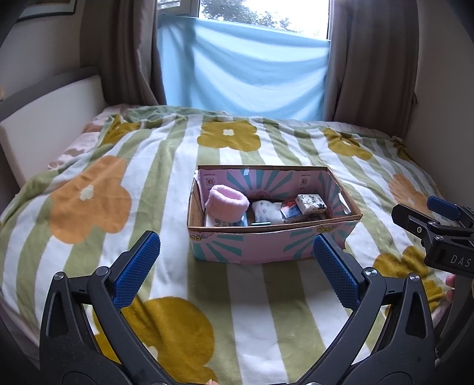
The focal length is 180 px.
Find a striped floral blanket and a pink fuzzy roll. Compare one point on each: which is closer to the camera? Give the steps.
Striped floral blanket: pixel (227, 324), depth: about 23.3 cm
Pink fuzzy roll: pixel (226, 203), depth: about 32.7 cm
Compare the depths: 23.3 < 32.7
Closer to the camera: striped floral blanket
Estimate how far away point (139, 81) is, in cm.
78.0
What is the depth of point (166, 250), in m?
0.324
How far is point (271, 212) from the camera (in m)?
0.375
